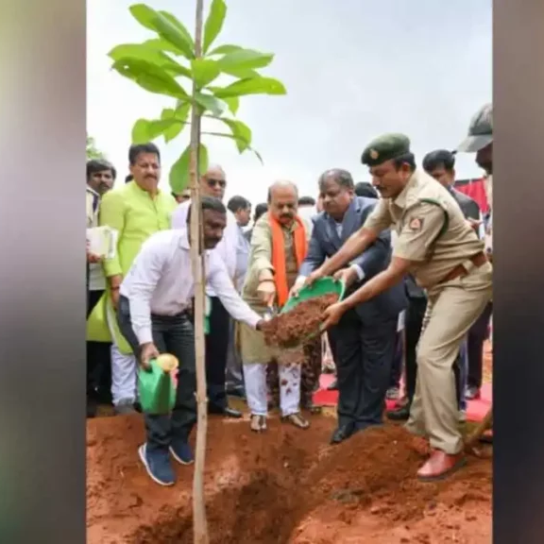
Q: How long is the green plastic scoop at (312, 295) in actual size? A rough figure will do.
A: The longest visible dimension of the green plastic scoop at (312, 295) is 0.5 metres.
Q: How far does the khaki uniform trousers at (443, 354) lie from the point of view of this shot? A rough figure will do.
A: The distance between the camera and the khaki uniform trousers at (443, 354) comes out to 3.5 metres.
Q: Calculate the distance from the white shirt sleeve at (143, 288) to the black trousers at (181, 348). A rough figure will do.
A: The distance separating the white shirt sleeve at (143, 288) and the black trousers at (181, 348) is roughly 0.4 metres.
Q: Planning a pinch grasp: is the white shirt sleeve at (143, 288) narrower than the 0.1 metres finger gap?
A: no
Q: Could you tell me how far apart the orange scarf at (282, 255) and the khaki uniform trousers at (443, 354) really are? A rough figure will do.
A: The distance of the orange scarf at (282, 255) from the khaki uniform trousers at (443, 354) is about 1.0 metres.
